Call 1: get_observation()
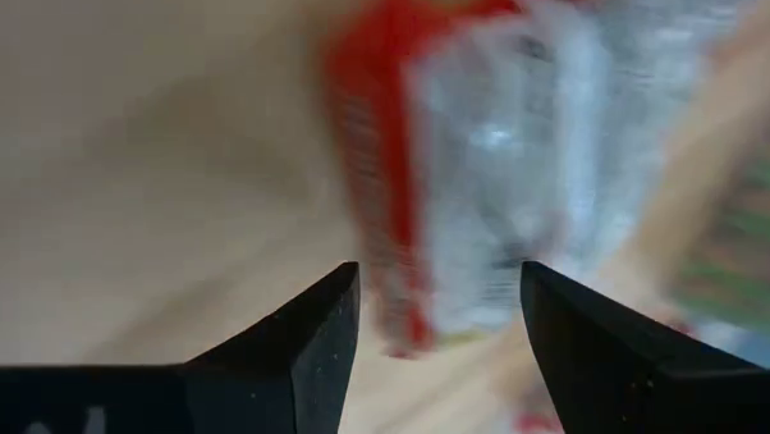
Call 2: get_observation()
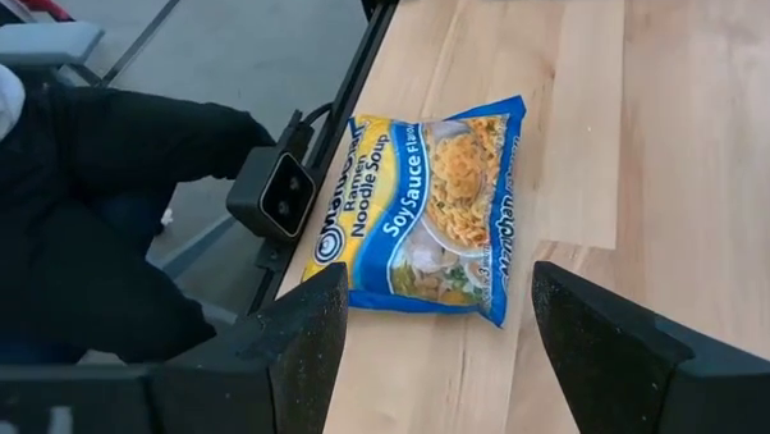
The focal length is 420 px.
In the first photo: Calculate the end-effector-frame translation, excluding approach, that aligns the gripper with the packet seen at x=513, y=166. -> Go 0.018 metres to the right and 0.026 metres up.
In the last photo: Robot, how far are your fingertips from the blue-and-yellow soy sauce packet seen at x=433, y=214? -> I estimate 0.118 metres.
